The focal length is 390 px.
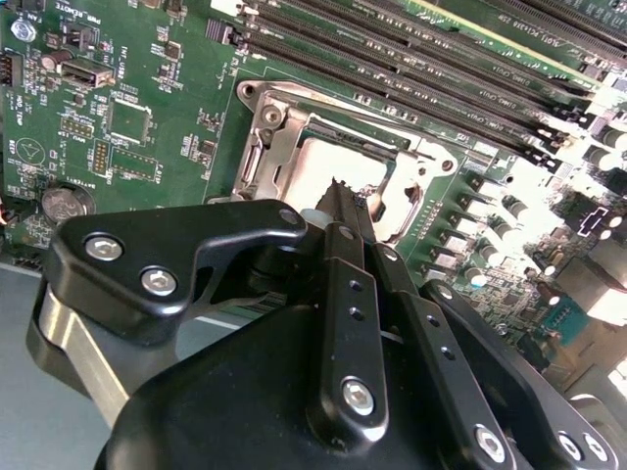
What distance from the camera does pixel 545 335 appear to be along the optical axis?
0.753ft

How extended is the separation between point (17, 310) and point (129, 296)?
15.2 centimetres

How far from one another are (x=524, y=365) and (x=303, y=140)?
0.378 ft

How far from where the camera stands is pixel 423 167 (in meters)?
0.172

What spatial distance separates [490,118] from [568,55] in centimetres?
3.7

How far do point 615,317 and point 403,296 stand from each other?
15.3 cm

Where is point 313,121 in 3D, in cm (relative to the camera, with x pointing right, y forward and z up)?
(0.0, 16.3, 4.7)

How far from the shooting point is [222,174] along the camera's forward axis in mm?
178

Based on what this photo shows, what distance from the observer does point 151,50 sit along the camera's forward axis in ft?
0.500

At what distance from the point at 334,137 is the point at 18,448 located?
0.535 feet

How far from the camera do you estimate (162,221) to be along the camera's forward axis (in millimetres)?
86

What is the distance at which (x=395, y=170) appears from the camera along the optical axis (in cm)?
16.6

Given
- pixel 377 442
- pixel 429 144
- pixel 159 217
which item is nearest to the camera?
pixel 377 442

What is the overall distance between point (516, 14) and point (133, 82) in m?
0.154

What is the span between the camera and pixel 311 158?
167 mm

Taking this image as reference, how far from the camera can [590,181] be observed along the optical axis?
184 millimetres

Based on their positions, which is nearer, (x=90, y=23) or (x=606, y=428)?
(x=90, y=23)

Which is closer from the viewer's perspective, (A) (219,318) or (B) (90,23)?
(B) (90,23)

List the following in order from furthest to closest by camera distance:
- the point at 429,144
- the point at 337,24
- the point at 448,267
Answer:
the point at 448,267 > the point at 429,144 > the point at 337,24

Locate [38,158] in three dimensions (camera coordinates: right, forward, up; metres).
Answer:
(-0.124, 0.173, 0.034)

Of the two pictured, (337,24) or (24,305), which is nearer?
(337,24)

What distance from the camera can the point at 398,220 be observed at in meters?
0.182

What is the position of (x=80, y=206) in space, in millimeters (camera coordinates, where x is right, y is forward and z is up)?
(-107, 178, 12)
